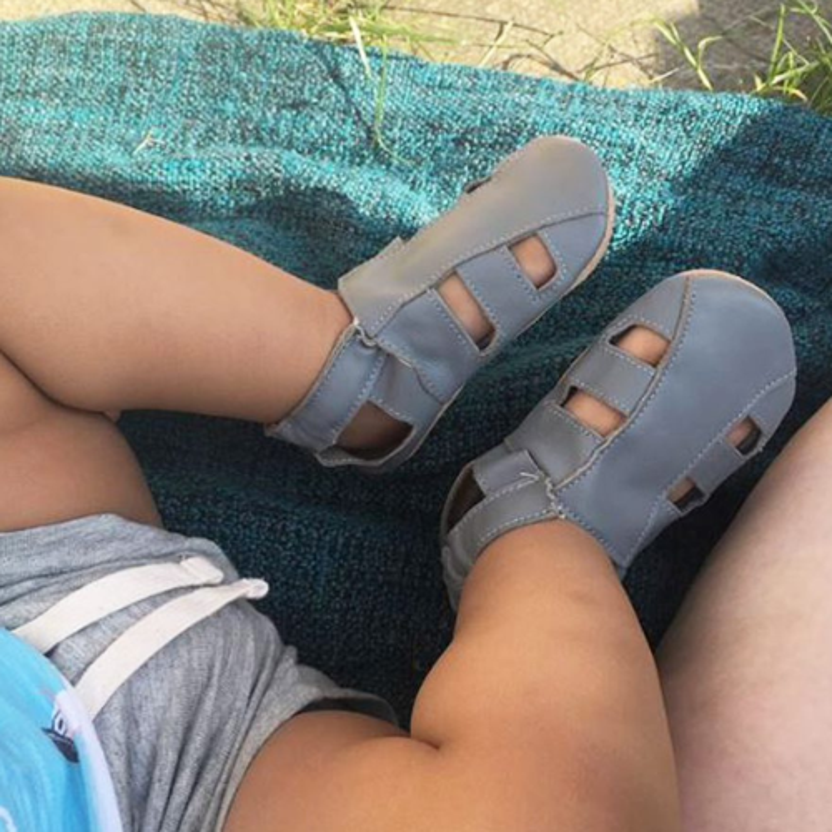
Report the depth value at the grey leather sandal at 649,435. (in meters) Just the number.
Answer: 0.517
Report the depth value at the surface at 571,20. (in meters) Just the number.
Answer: 0.642
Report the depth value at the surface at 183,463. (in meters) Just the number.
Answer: 0.570
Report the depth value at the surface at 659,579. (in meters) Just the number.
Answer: 0.548
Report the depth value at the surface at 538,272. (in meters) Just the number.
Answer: 0.528
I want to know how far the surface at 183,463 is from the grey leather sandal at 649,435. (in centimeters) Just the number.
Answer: 14.7
